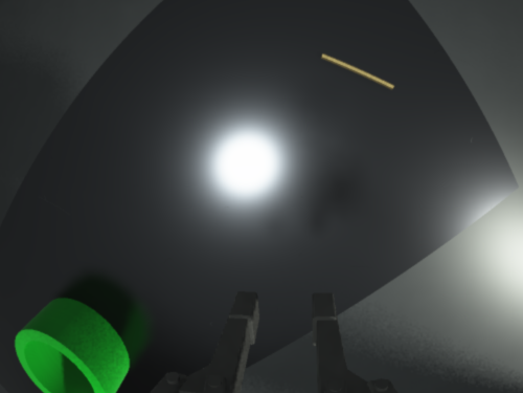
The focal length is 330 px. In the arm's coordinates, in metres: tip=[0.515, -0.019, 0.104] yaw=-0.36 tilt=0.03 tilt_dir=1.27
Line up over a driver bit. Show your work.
Driver bit: pixel (356, 70)
Going straight down, the gripper lands at: (290, 253)
Offset right in the picture ≈ 0.037 m
Offset up in the picture ≈ 0.111 m
Picture right, in the arm's axes = (cos(yaw), sin(yaw)) = (cos(-0.36), sin(-0.36)) = (0.936, -0.352)
Picture up, in the arm's axes = (-sin(yaw), cos(yaw)) = (0.352, 0.936)
Move = offset right * picture right + offset up * picture up = 0.037 * (0.936, -0.352) + 0.111 * (0.352, 0.936) = (0.074, 0.091) m
New position = tip + move = (0.515, -0.019) + (0.074, 0.091) = (0.589, 0.072) m
Length of the move = sqrt(0.074^2 + 0.091^2) = 0.117 m
Lined up already (within 0.02 m)? 0.117 >= 0.02, so no
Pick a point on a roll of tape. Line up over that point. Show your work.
Roll of tape: pixel (82, 347)
Going straight down, the gripper lands at: (290, 253)
Offset right in the picture ≈ -0.157 m
Offset up in the picture ≈ -0.065 m
Picture right, in the arm's axes = (cos(yaw), sin(yaw)) = (cos(-0.36), sin(-0.36)) = (0.936, -0.352)
Picture up, in the arm's axes = (-sin(yaw), cos(yaw)) = (0.352, 0.936)
Move = offset right * picture right + offset up * picture up = -0.157 * (0.936, -0.352) + (-0.065) * (0.352, 0.936) = (-0.170, -0.006) m
New position = tip + move = (0.515, -0.019) + (-0.170, -0.006) = (0.345, -0.025) m
Length of the move = sqrt((-0.170)^2 + (-0.006)^2) = 0.170 m
Lined up already (within 0.02 m)? 0.170 >= 0.02, so no
